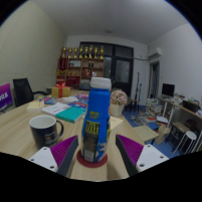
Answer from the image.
- I'd like to know which is nearer the camera: the monitor at [168, 90] or the dark chair at [23, 92]. Tell me briefly.
- the dark chair
- How far apart are the blue bottle at [97, 119] and the dark chair at [23, 92] in real space, point to point? Tell me briefly.
- Approximately 165 cm.
- Please determine how far apart the point at [145, 40] and the monitor at [168, 90] are. Answer in a sentence.
- They're about 263 cm apart.
- I'm trying to figure out if the blue bottle at [97, 119] or the gift box at [59, 88] is closer to the camera. Which? Tell me briefly.
- Going with the blue bottle.
- How far from the camera would you say the point at [155, 64] is? Tell me briefly.
- 317 cm.
- Give me the depth of the black mug at [45, 130]. Tell me briefly.
- 16 cm from the camera.
- How far from the camera would you say the point at [146, 56] is? Answer in a sentence.
- That's 350 cm.
- Okay, how far behind the round red coaster at [92, 162] does the point at [159, 52] sit? Tell me briefly.
- By about 221 cm.
